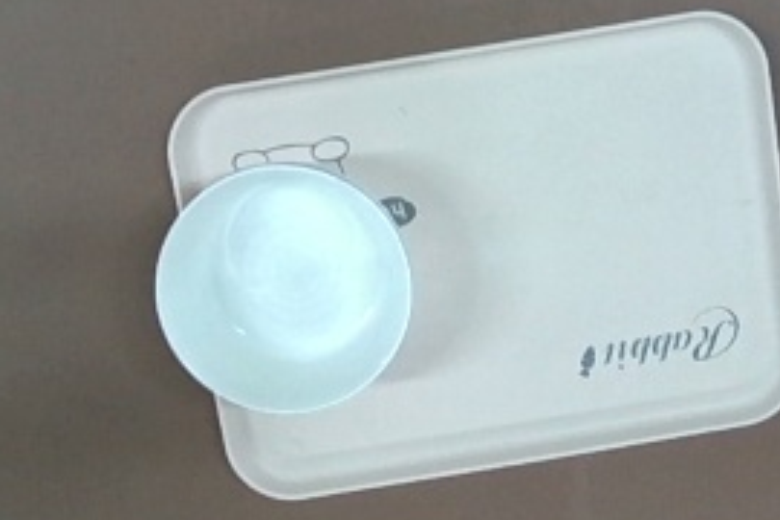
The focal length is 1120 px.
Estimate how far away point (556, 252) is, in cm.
58.3
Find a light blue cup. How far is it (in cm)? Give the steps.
Location: (287, 273)
Edges: (157, 288), (408, 288)
Apparent span = 408 - 157 = 251 px
Actual span ≈ 12.0 cm
Depth = focal length * actual span / apparent span = 1120 * 12.0 / 251 = 53.5 cm
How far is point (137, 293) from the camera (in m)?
0.580
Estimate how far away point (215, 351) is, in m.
0.547
